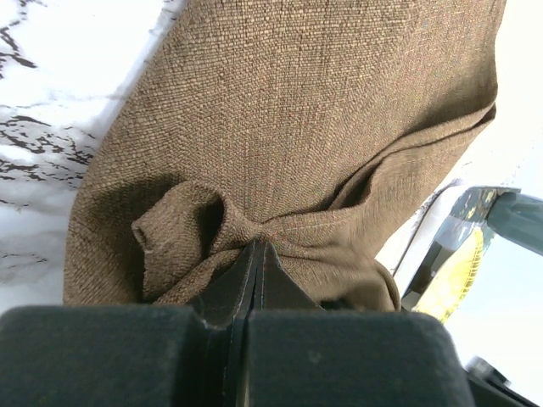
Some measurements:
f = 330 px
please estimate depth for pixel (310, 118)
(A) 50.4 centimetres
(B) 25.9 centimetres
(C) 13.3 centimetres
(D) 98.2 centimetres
C
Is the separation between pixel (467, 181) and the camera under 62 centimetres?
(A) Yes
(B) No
A
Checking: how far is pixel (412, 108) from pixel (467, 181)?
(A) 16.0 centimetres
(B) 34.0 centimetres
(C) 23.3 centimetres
C
